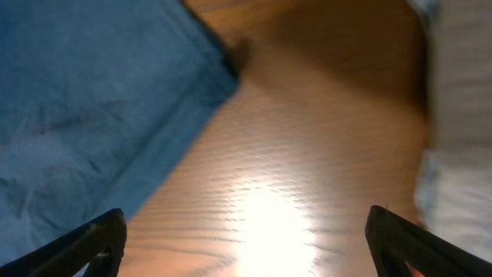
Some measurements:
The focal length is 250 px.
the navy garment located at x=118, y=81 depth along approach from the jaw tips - 5.4 inches
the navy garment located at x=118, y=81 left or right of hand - Left
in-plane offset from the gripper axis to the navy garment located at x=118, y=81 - Left: 4.2 inches, up: 1.1 inches
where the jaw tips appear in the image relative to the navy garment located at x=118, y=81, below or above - Below
